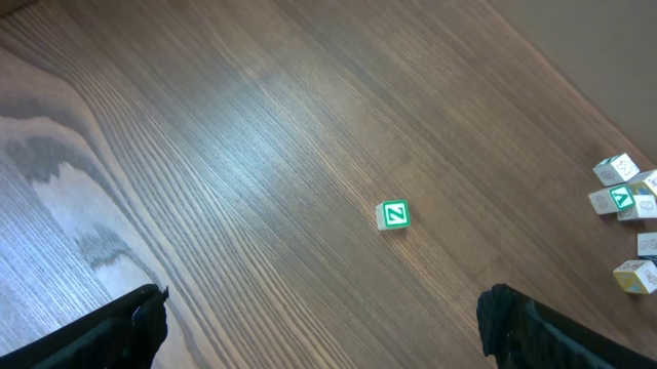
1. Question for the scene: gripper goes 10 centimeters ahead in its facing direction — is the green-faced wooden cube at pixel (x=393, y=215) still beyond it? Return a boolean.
true
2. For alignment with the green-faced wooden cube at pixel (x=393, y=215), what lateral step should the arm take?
That's 0.073 meters to the right.
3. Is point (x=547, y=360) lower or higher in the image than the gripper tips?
Point (x=547, y=360) is lower in the image.
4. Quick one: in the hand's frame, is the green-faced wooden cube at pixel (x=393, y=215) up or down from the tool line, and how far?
The gripper should go 0.128 meters down.
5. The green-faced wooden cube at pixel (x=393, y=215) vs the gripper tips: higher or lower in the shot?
The green-faced wooden cube at pixel (x=393, y=215) is higher in the shot.
